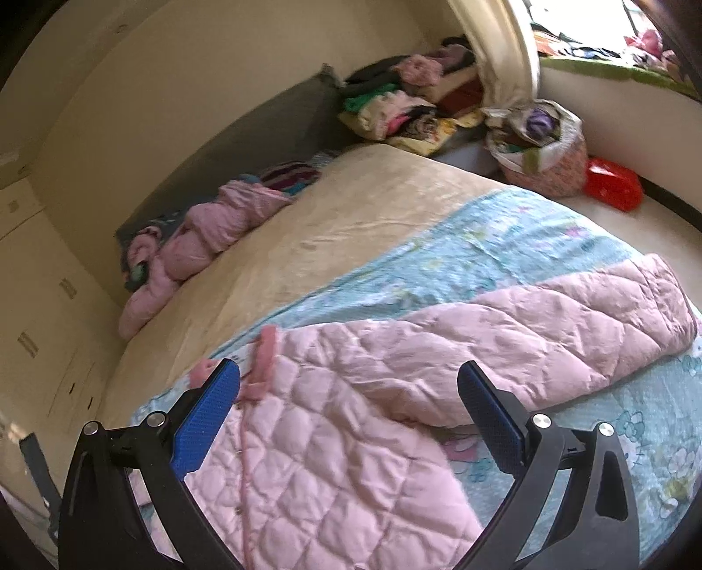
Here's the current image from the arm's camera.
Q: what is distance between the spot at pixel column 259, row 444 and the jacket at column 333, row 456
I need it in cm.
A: 13.4 cm
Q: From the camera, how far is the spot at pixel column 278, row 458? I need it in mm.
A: 301 mm
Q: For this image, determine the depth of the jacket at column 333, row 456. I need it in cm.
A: 27.0 cm
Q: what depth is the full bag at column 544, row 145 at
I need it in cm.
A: 89.2 cm
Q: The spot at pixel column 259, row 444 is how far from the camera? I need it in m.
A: 0.334 m
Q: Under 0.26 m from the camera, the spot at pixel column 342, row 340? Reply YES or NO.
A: NO
